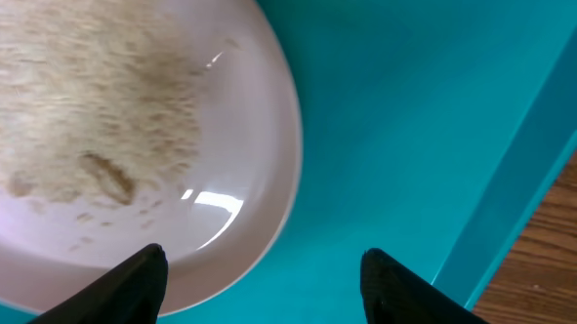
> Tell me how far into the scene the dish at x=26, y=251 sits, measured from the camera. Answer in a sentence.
In camera coordinates, the dish at x=26, y=251 has a depth of 0.161 meters.
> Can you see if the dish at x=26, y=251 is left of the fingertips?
Yes
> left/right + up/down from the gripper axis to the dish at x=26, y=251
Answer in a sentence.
Aligning the claw with the dish at x=26, y=251 in the tool frame takes 0.123 meters left and 0.045 meters down.
